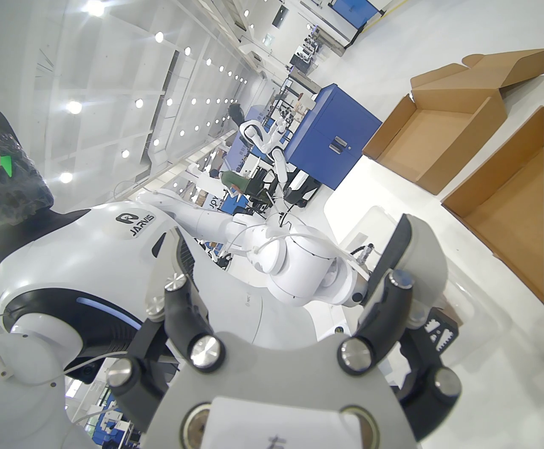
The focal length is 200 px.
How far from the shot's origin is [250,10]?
15.275ft

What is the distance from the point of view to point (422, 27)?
237.2cm

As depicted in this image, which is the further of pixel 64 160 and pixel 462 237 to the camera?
pixel 64 160

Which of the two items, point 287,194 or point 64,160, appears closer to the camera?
point 287,194

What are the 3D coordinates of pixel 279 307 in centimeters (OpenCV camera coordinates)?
(0.0, 23.8, 50.8)

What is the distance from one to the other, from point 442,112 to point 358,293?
58.6 centimetres

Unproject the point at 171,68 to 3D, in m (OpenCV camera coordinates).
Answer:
(-2.201, -2.920, 3.952)

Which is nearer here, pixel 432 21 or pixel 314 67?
pixel 432 21

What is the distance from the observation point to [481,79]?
1.432 feet

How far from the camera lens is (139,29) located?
275.3 centimetres

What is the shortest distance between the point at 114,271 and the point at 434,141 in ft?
2.49

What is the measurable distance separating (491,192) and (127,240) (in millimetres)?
636

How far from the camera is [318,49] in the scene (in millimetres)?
4795

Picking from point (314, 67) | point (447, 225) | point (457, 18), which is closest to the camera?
point (447, 225)

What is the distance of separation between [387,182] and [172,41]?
474.3 cm

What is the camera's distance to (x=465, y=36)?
1.66 m

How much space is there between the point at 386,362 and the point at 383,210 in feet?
1.03

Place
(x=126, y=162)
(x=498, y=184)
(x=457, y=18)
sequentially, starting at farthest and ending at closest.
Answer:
1. (x=126, y=162)
2. (x=457, y=18)
3. (x=498, y=184)

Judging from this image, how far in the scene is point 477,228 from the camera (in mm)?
350

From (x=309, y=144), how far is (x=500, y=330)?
1.29 m

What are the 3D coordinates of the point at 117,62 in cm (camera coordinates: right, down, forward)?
(-241.6, -220.6, 276.0)

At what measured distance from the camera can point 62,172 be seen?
9.080 ft

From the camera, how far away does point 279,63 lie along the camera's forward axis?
16.472ft
